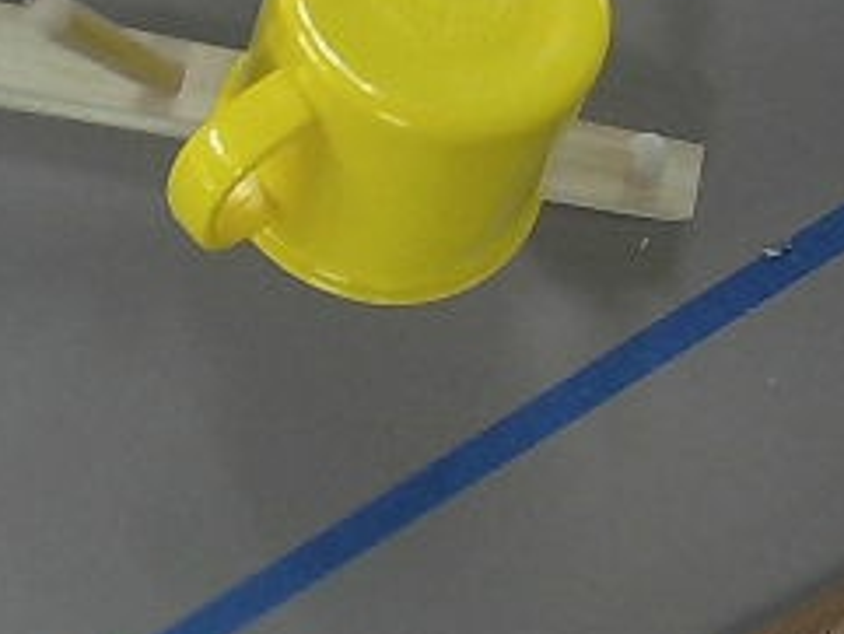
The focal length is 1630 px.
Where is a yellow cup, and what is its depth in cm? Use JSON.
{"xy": [414, 71], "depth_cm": 29.7}
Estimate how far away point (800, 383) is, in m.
0.40
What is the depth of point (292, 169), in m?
0.33
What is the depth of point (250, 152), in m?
0.31
